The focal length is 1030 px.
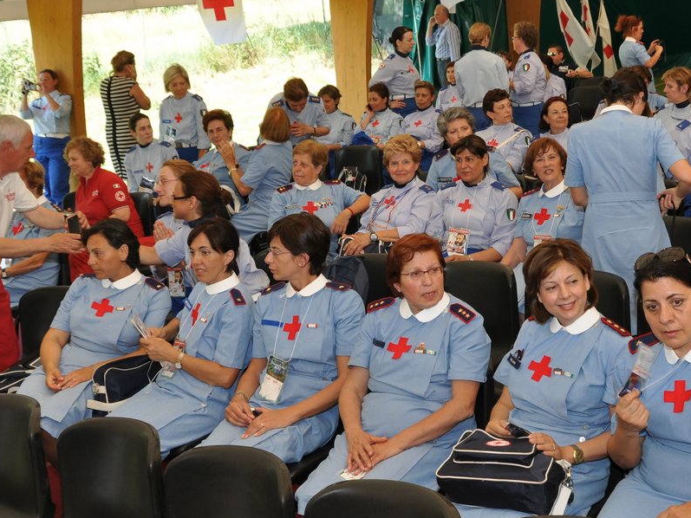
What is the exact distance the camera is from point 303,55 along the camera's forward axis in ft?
41.2

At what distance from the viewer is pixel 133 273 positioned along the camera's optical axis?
15.0 feet

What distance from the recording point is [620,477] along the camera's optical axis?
326cm

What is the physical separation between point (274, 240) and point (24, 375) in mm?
1468

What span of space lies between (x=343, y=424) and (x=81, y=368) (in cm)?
139

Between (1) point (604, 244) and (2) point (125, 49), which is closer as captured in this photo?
(1) point (604, 244)

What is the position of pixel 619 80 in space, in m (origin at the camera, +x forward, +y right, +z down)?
(4.68, 1.28, -0.83)

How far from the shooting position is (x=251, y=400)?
13.2 feet

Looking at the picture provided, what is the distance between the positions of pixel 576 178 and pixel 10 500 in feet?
9.06

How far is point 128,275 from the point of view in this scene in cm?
455

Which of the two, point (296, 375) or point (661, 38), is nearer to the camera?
point (296, 375)

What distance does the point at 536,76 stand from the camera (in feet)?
29.7

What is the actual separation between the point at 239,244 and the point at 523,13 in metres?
11.9

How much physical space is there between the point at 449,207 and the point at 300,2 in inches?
293

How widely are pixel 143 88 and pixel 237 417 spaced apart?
294 inches

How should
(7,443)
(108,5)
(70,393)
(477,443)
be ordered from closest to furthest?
(477,443) < (7,443) < (70,393) < (108,5)

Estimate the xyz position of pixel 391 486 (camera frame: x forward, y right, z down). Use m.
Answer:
(2.66, 0.12, 0.58)

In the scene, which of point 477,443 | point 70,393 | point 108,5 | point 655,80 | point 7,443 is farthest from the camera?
point 655,80

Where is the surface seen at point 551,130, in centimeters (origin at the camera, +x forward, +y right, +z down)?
(702, 143, -89)

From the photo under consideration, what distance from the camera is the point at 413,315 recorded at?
370cm

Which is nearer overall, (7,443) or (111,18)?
(7,443)

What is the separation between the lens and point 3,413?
12.1 ft

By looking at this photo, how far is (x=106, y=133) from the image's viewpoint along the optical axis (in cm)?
1006
